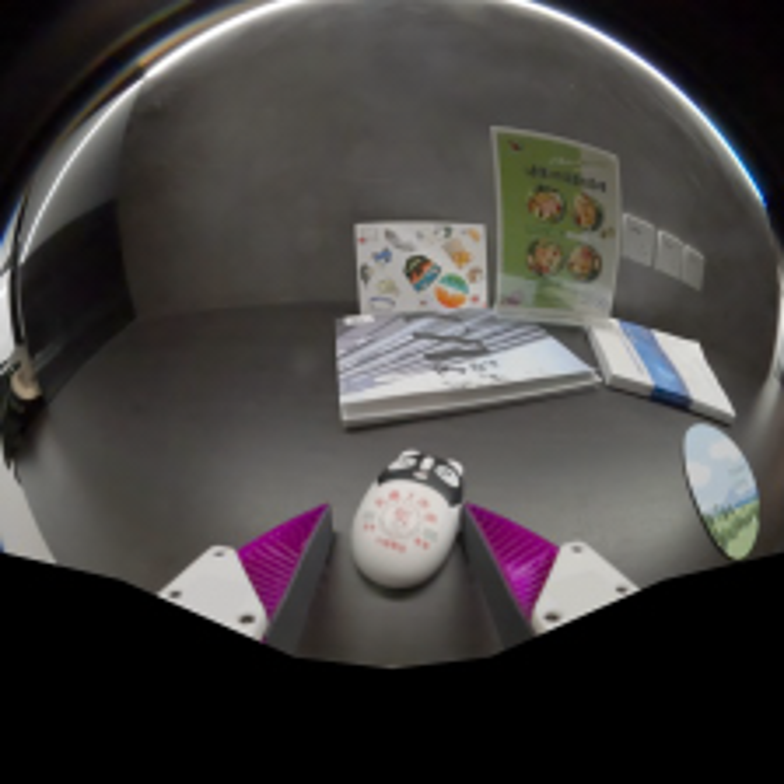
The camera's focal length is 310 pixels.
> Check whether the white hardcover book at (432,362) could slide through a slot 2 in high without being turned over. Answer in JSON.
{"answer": true}
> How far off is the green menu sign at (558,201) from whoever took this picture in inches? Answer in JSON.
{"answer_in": 13.0}
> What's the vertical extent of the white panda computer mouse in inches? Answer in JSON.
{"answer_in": 1.4}
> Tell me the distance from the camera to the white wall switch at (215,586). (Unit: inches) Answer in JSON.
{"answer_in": 2.8}
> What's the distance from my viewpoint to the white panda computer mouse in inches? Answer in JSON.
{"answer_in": 6.2}
